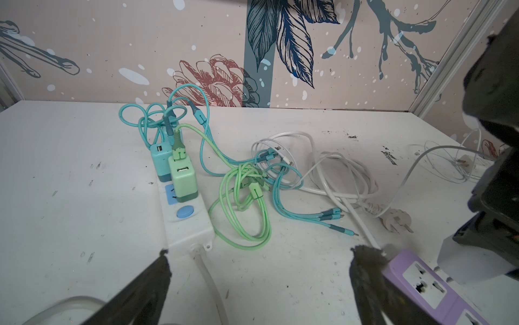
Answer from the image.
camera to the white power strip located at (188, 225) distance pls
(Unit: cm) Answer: 21.4 centimetres
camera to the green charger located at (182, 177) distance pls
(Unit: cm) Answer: 21.3 centimetres
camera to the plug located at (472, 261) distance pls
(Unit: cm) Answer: 17.0 centimetres
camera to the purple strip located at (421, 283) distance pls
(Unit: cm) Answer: 19.9 centimetres
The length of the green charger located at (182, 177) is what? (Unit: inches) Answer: 3.2 inches
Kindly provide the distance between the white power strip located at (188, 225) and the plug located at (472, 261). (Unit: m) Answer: 0.286 metres
